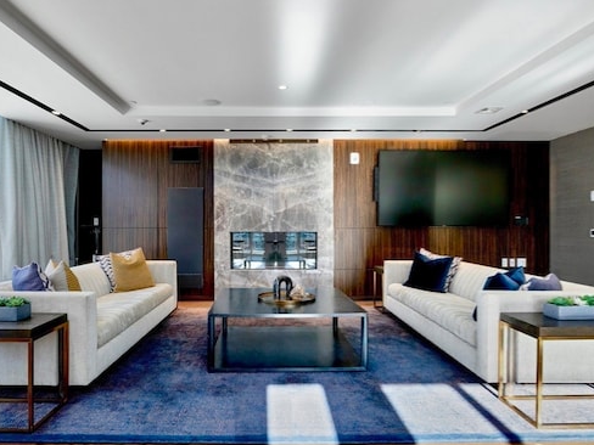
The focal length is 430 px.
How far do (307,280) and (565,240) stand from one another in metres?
3.60

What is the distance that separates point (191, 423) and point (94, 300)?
3.39 feet

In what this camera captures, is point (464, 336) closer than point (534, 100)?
Yes

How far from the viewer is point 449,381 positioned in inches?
119

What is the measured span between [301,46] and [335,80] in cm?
83

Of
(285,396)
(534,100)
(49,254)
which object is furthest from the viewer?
(49,254)

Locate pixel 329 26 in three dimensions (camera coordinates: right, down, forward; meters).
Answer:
(0.21, -1.35, 2.99)

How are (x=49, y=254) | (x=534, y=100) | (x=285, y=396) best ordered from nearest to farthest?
(x=285, y=396) → (x=534, y=100) → (x=49, y=254)

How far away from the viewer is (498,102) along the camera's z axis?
180 inches

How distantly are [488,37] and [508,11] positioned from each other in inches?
15.3

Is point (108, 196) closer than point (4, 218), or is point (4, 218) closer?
point (4, 218)

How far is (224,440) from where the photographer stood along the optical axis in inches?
83.0

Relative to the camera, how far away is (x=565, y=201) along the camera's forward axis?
20.2 ft

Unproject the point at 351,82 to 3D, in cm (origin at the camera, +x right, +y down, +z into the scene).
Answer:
(50, -132, 411)

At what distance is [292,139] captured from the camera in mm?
6143

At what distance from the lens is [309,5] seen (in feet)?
8.88

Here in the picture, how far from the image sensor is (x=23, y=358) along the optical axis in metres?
2.50

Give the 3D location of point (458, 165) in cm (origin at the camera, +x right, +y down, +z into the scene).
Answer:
(230, -81, 636)

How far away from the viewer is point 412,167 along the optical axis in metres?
6.29

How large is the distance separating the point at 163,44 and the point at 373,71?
180cm

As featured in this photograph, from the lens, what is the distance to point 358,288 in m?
6.30

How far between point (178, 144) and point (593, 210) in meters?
5.53

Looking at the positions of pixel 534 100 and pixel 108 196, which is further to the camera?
pixel 108 196
